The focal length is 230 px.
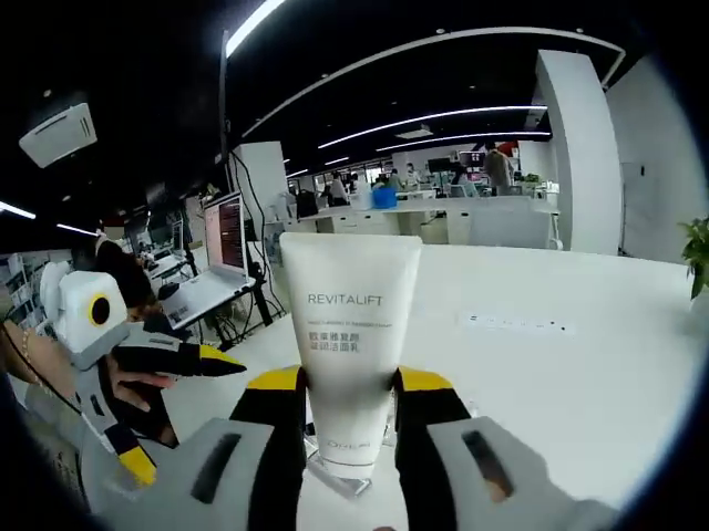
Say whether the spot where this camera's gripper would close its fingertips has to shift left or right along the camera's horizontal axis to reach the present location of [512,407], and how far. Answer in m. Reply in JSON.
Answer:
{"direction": "right", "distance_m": 0.224}

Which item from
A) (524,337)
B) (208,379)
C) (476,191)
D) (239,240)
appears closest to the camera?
(524,337)

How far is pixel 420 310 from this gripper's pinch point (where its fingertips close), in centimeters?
46.5

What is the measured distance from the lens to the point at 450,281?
2.214 feet

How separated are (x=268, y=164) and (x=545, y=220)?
470.4 centimetres

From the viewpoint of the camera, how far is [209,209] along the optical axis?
0.680m

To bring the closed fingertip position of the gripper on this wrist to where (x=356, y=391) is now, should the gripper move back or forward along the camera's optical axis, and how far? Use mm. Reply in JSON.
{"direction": "back", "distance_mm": 30}

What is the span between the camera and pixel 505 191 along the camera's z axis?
2.991 m

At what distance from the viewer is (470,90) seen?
8.697 feet

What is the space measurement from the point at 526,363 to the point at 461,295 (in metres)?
0.295

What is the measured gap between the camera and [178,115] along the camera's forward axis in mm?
434

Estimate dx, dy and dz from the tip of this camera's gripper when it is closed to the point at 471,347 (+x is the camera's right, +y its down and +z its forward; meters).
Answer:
(0.218, 0.106, 0.261)

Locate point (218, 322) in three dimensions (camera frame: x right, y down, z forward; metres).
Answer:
(-1.135, 0.493, 1.701)

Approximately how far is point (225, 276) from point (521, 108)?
5134mm

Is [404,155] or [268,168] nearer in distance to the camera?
[268,168]

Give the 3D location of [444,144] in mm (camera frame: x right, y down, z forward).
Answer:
(2170, -2839, 4678)

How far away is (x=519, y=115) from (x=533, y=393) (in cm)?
575.0

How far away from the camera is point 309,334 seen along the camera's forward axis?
9.4cm

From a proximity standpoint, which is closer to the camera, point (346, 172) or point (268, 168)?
point (268, 168)

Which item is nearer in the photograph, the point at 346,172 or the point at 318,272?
the point at 318,272

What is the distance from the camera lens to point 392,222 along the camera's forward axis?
9.182 feet

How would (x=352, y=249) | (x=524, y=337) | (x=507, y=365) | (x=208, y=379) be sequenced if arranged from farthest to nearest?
(x=208, y=379)
(x=524, y=337)
(x=507, y=365)
(x=352, y=249)

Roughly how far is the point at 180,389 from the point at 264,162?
15.407ft

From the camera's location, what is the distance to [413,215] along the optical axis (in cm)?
317.0

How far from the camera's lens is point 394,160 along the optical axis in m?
5.066

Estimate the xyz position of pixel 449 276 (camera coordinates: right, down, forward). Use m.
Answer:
(0.313, 0.038, 0.713)

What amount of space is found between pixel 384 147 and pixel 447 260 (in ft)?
16.604
